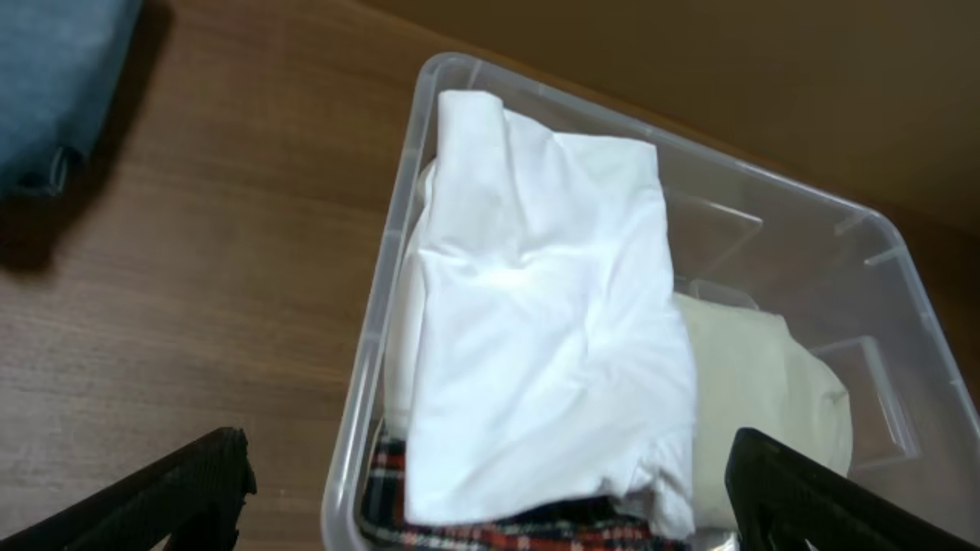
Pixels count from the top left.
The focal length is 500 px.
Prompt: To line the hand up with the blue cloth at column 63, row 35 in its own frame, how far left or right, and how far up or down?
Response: 26.7 centimeters left, 7.2 centimeters up

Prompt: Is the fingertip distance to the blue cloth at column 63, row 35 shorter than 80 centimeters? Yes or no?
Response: Yes

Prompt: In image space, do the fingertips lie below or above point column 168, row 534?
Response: Above

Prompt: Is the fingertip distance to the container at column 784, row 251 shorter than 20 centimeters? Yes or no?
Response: No

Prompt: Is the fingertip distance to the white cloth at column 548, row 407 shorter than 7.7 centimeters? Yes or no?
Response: No

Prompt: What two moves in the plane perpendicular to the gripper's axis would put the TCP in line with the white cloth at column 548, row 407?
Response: 2.6 centimeters right, 7.7 centimeters down

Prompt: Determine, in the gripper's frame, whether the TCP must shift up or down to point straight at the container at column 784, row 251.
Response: Down

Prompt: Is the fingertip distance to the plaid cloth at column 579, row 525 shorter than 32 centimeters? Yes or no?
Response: Yes

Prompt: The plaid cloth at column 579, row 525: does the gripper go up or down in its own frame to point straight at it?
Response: Down

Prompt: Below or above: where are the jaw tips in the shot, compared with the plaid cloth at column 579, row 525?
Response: Above

